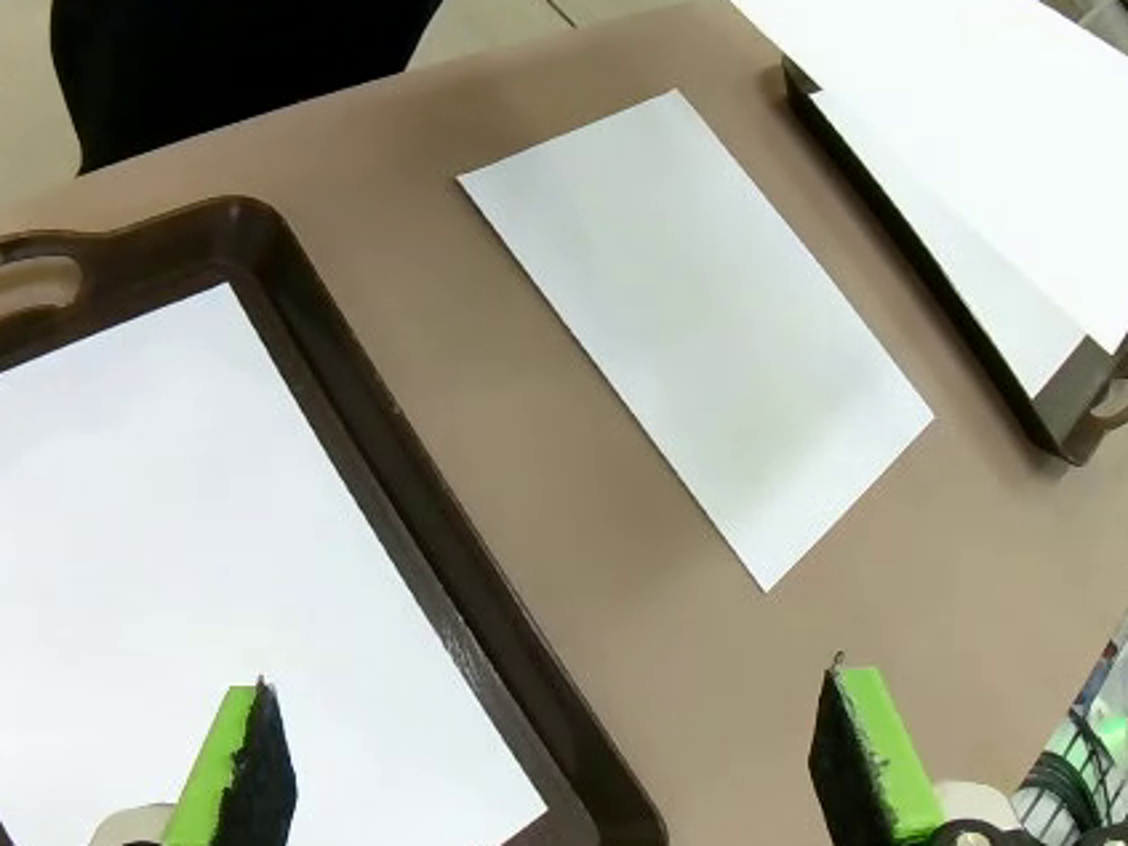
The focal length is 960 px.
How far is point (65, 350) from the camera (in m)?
0.415
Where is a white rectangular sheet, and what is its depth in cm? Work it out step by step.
Position in the image: (721, 332)
Endpoints: (572, 133), (849, 503)
Apparent size = sqrt((849 - 572)**2 + (503 - 133)**2) = 462 px
True size ~ 29.1 cm
Depth = focal length * true size / apparent size = 960 * 29.1 / 462 = 60.5 cm
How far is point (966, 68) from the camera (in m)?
0.383
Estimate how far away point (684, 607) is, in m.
0.492
